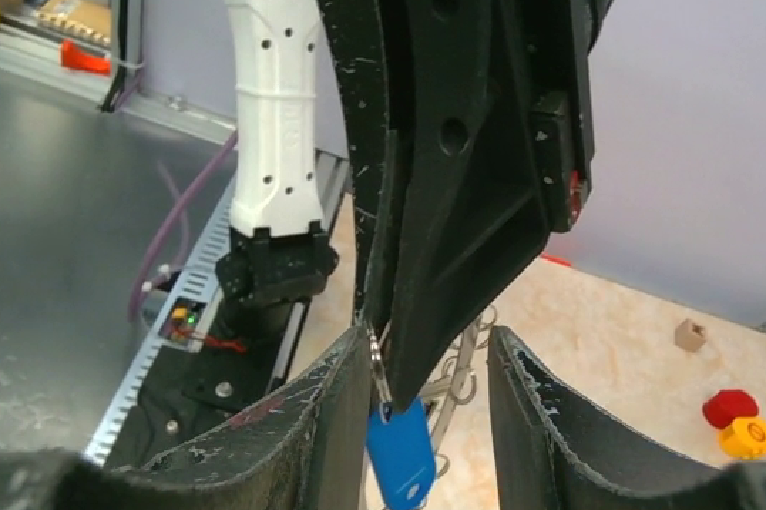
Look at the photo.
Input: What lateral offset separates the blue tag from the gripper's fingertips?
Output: left by 0.009 meters
